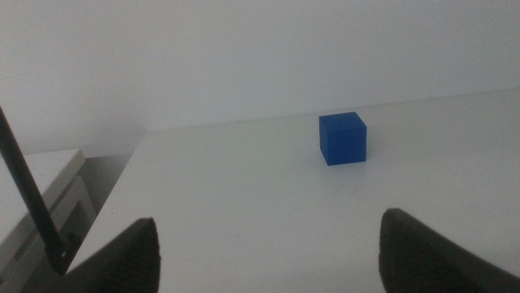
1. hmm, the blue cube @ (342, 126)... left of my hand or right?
Right.
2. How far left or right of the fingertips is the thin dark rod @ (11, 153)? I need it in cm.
Left by 28.8 centimeters.
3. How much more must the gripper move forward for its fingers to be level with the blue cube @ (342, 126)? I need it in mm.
347 millimeters.
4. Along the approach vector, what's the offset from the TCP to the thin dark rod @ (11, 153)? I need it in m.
0.295 meters.
